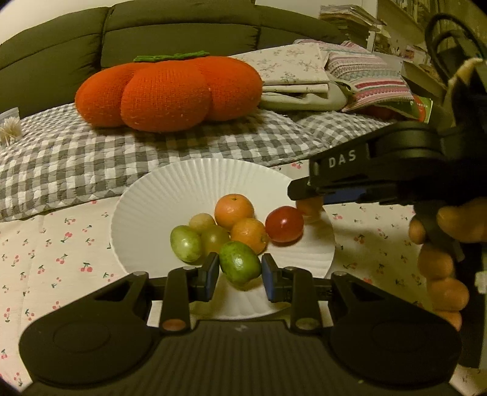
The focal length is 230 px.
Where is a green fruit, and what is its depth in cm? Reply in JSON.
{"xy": [186, 245], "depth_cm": 17.8}
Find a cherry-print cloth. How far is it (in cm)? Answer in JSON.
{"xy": [56, 257], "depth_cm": 18.4}
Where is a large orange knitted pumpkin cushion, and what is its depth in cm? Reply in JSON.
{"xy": [169, 95], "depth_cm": 25.7}
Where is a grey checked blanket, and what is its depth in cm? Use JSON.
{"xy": [63, 162], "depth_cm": 24.3}
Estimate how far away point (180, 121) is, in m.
0.281
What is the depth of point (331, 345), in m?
0.049
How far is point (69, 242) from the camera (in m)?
0.204
